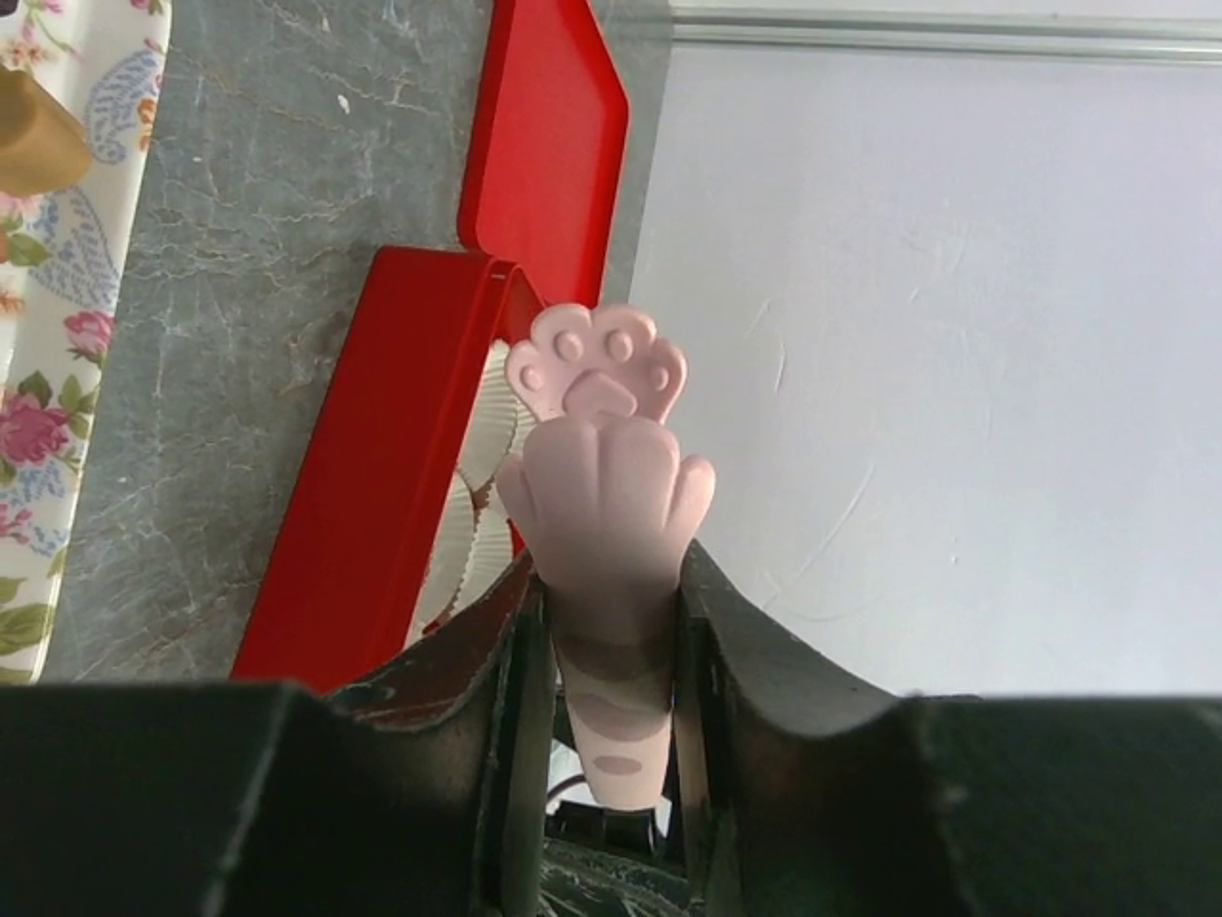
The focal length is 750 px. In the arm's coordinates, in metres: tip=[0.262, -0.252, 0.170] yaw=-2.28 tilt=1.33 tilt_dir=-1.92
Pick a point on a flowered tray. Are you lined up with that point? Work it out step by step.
Flowered tray: pixel (96, 52)
Where the gripper would land if lowered straight down: (16, 459)
Gap right in the picture ≈ 0.058 m
Gap up in the picture ≈ 0.087 m
Picture right, in the arm's axes = (cos(yaw), sin(yaw)) = (cos(-2.28), sin(-2.28)) = (-0.651, -0.759)
Picture up, in the arm's axes = (-sin(yaw), cos(yaw)) = (0.759, -0.651)
Move = gap right · picture right + gap up · picture up = 0.058 · (-0.651, -0.759) + 0.087 · (0.759, -0.651) = (0.028, -0.101) m
New position = tip + move = (0.262, -0.252) + (0.028, -0.101) = (0.290, -0.353) m
Distance to move = √(0.028² + (-0.101)²) = 0.105 m
Lined up (within 0.02 m)? 0.105 ≥ 0.02, so no
